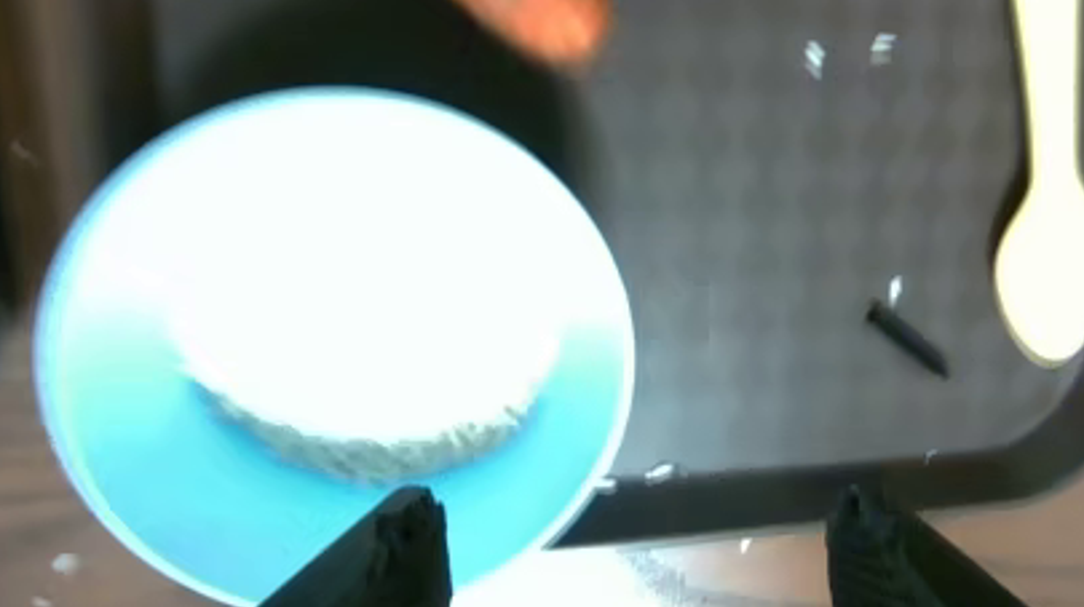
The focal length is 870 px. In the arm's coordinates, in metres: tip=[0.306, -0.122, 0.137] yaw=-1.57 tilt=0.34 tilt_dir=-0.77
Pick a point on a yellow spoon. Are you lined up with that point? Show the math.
Yellow spoon: at (1047, 247)
Where the gripper would land: (504, 251)
Offset right in the picture ≈ 0.163 m
Offset up in the picture ≈ -0.008 m
Picture right, in the arm's axes = (cos(yaw), sin(yaw)) = (cos(-1.57), sin(-1.57)) = (0.001, -1.000)
Picture up, in the arm's axes = (-sin(yaw), cos(yaw)) = (1.000, 0.001)
Move = offset right × picture right + offset up × picture up = 0.163 × (0.001, -1.000) + (-0.008) × (1.000, 0.001) = (-0.008, -0.163) m
Goal = tip + move = (0.306, -0.122) + (-0.008, -0.163) = (0.298, -0.285) m
Length of the move = √((-0.008)² + (-0.163)²) = 0.163 m
Lined up (within 0.02 m)? 0.163 ≥ 0.02, so no
